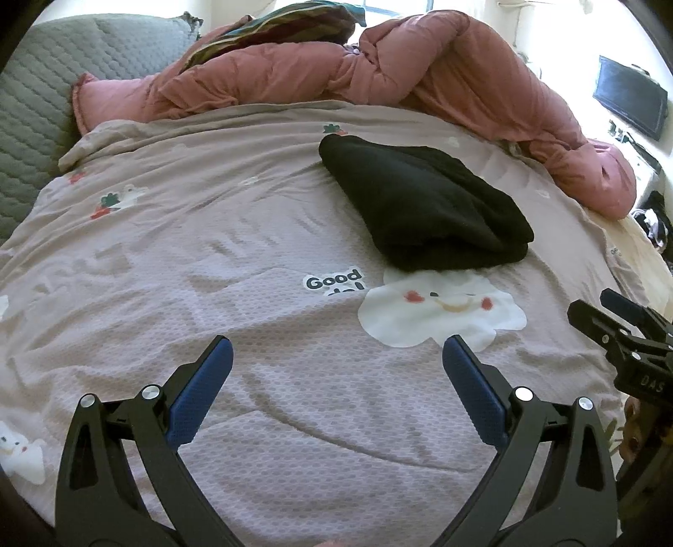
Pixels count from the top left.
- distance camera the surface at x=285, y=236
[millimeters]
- 246 millimeters
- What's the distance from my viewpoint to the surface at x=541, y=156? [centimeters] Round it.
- 49 centimeters
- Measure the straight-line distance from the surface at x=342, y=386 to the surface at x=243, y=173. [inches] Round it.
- 12 inches
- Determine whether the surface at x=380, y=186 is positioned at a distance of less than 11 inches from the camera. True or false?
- true
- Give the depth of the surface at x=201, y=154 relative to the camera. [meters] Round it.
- 0.36 meters
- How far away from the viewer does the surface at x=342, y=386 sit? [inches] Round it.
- 6 inches
